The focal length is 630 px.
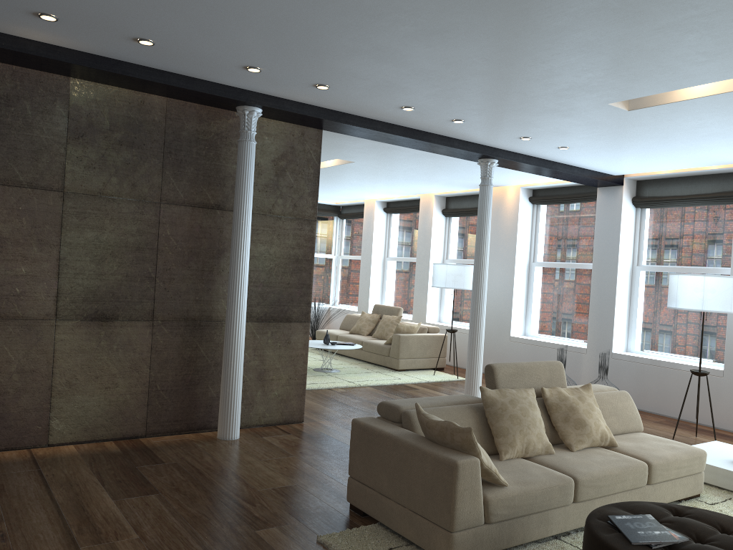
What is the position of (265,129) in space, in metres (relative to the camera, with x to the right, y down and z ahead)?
(-0.94, -1.36, 5.91)

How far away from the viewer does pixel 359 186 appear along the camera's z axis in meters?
11.0

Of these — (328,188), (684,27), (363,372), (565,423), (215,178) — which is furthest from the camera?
(328,188)

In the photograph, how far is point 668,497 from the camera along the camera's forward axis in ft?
14.6

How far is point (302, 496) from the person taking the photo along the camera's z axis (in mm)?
4270

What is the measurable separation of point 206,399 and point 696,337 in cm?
593

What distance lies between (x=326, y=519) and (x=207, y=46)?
10.5 ft

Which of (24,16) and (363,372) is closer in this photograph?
(24,16)

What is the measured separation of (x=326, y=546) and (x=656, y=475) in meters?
2.36

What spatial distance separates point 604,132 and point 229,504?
4648 millimetres

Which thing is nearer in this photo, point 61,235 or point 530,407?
point 530,407

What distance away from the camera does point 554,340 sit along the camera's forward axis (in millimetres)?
9609

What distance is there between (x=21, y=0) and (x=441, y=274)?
6.71 m

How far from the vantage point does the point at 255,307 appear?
5.94 m

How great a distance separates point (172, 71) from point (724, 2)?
12.3ft

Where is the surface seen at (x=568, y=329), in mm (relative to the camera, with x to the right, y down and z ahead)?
(2999, 802, 9415)

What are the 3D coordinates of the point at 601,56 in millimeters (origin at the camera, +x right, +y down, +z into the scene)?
(1495, -1385, 4035)

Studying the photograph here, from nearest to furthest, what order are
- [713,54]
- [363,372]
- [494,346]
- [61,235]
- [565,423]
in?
[713,54]
[565,423]
[61,235]
[363,372]
[494,346]

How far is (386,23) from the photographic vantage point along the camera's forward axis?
3715 millimetres

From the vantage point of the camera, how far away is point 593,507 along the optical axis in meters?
3.97

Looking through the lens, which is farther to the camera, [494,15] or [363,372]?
[363,372]

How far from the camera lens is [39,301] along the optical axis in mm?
4905

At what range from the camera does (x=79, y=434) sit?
201 inches
